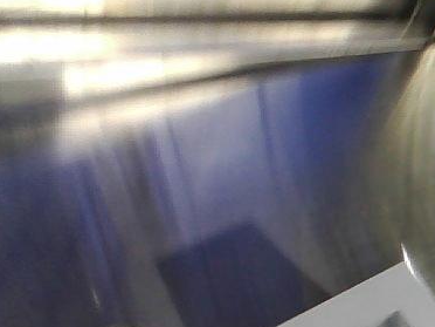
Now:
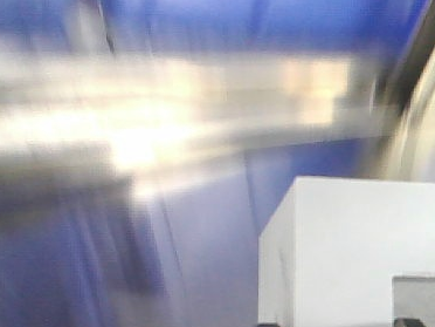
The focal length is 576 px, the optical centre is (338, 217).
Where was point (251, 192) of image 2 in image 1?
[268, 127]
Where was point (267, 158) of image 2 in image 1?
[283, 90]
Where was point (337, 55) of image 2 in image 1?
out of view
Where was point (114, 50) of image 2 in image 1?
out of view
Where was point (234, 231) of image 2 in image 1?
[251, 169]
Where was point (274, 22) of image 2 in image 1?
out of view
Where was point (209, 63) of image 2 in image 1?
out of view
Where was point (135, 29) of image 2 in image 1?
out of view
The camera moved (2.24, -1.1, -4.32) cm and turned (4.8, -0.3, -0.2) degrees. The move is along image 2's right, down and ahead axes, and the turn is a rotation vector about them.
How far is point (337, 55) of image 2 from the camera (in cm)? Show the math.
Match in image 1: out of view, so can't triangulate
Depth by eye ≈ 58.1 cm
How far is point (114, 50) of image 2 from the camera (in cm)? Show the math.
Match in image 1: out of view, so can't triangulate
Depth by eye ≈ 46.5 cm
